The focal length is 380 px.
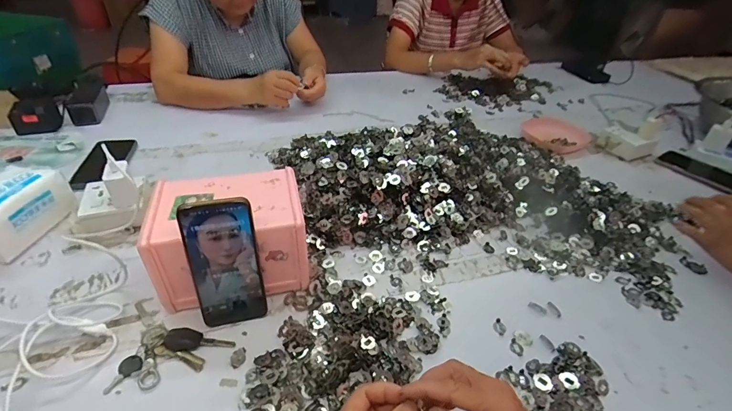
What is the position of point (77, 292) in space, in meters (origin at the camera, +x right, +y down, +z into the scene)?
(-0.383, 0.116, 0.509)

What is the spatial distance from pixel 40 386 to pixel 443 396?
41.8 cm

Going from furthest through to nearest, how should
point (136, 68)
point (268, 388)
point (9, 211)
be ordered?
1. point (136, 68)
2. point (9, 211)
3. point (268, 388)

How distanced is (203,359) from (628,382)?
490 mm

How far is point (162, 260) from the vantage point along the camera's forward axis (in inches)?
17.06

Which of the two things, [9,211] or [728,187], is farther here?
[728,187]

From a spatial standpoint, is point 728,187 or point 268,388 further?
point 728,187

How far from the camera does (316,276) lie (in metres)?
0.535

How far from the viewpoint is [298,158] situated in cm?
71.5

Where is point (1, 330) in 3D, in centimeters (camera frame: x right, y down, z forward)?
(-43.6, 14.9, 45.9)

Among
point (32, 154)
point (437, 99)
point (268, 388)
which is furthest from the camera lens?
point (437, 99)

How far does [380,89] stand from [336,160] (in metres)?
0.524

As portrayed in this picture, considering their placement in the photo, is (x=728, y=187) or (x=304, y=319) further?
(x=728, y=187)

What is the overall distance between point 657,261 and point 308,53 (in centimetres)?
97.7

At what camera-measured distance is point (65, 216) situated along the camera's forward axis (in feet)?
1.976

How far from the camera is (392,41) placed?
1245 millimetres

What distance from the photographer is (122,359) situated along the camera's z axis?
43.3 centimetres

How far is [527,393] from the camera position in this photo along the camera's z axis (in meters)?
0.424

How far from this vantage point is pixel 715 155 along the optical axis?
918 millimetres

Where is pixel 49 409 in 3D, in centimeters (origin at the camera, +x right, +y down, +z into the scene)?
(-32.1, 20.8, 39.0)

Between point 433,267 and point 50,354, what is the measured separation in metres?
0.485

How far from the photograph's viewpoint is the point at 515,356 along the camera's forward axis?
1.517 ft

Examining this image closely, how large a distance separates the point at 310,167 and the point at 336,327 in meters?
0.293
